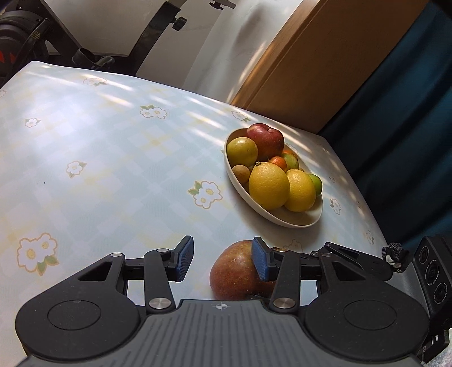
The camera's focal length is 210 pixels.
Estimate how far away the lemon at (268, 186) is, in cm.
27.5
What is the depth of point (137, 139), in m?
0.263
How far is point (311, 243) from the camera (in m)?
0.308
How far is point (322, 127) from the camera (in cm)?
65.1
